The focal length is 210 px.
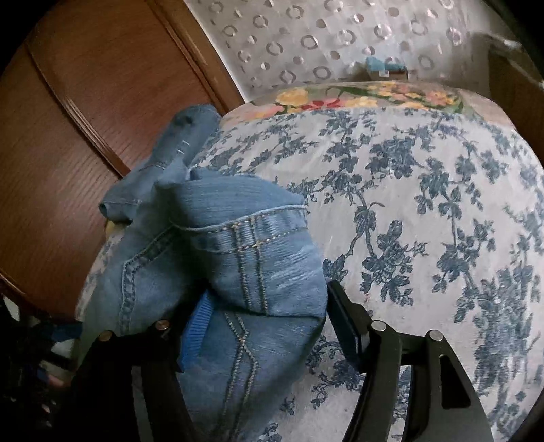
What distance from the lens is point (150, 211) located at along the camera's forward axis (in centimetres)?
10.3

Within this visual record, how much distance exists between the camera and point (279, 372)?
8.3 centimetres

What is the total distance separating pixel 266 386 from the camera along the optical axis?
7.9cm

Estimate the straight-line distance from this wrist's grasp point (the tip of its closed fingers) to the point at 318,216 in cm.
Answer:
6.4

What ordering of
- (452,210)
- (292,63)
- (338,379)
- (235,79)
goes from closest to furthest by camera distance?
(338,379) < (452,210) < (292,63) < (235,79)

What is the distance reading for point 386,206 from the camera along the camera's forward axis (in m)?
0.137

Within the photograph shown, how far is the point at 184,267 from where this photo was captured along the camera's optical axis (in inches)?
3.94

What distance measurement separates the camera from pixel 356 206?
0.147 meters

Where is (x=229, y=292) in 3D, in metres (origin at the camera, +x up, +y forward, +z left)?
(-0.026, 0.089, 0.018)

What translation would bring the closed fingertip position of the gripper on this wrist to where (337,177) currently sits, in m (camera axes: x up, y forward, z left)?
(0.082, 0.042, -0.055)

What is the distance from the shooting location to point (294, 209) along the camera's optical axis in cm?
9.3

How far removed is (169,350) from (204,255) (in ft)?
0.135

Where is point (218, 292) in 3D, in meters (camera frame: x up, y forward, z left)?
(-0.027, 0.091, 0.024)

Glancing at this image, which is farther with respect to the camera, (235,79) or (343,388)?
(235,79)

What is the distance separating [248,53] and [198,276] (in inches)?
83.65

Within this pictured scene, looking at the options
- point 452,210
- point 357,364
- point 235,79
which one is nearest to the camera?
point 357,364

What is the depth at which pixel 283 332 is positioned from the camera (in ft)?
0.294

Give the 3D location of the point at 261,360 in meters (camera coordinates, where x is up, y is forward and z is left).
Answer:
(-0.058, 0.083, 0.004)

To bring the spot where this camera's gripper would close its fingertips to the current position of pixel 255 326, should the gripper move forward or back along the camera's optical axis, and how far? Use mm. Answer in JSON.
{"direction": "back", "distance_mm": 39}

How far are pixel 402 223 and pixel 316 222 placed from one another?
2.44 inches

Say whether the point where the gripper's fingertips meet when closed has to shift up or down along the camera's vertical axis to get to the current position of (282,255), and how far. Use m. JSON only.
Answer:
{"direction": "up", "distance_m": 0.026}

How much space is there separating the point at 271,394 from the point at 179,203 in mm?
95

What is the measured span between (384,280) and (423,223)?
5.3 centimetres

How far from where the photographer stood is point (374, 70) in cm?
108.1

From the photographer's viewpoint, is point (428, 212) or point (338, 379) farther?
point (428, 212)

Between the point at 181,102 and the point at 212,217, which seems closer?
the point at 212,217

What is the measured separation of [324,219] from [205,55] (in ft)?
6.969
